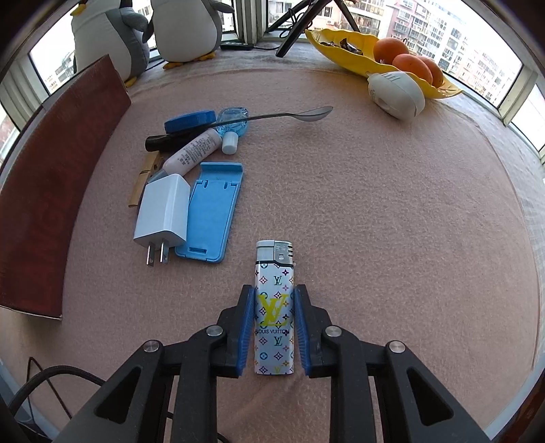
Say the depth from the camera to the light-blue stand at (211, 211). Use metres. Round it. 0.15 metres
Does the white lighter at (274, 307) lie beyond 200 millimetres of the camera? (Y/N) N
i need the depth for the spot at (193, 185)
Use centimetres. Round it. 16 centimetres
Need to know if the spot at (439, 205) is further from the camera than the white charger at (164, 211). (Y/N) Y
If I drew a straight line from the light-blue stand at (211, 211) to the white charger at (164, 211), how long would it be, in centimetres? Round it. 4 centimetres
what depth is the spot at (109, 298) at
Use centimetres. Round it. 12 centimetres
